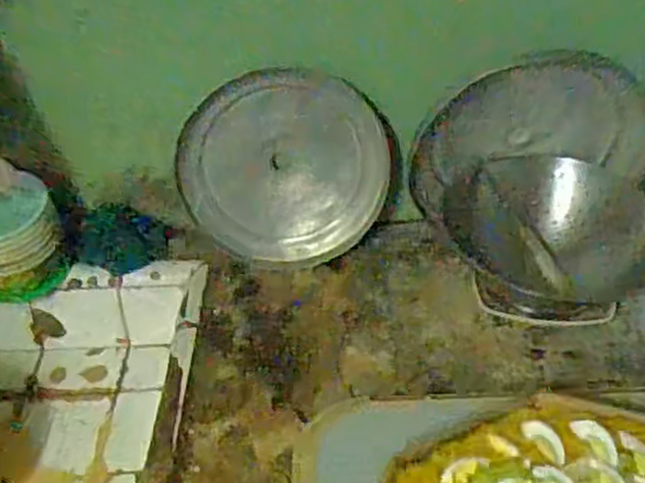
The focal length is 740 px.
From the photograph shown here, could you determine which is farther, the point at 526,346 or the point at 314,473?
the point at 526,346

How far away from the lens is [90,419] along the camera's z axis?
32.60 inches

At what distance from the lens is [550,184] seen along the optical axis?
799mm

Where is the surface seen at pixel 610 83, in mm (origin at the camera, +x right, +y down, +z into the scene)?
(305, -167, 777)

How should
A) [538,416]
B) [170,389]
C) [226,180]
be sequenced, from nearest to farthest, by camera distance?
[538,416]
[170,389]
[226,180]

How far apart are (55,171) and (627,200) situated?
622 mm

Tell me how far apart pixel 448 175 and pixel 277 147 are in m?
0.197

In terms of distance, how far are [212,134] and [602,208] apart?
433mm

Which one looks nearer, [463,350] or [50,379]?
[463,350]

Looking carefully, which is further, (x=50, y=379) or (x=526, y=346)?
(x=50, y=379)

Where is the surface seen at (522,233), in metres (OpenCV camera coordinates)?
(0.218, -0.009, 0.800)

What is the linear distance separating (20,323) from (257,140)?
1.305 ft

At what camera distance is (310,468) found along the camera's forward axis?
2.139 feet

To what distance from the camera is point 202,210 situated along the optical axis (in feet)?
2.751

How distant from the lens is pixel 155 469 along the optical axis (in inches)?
26.31

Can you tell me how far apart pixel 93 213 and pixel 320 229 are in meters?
0.265

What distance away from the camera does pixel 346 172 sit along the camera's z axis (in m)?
0.852

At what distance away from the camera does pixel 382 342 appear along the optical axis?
2.547ft

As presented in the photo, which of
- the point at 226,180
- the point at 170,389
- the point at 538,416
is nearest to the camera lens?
the point at 538,416

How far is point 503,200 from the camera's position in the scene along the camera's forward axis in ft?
2.641

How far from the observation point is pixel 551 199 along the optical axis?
79.8cm

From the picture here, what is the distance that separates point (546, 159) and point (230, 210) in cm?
35.6

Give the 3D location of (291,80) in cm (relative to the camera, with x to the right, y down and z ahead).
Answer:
(-3.5, -18.1, 82.7)
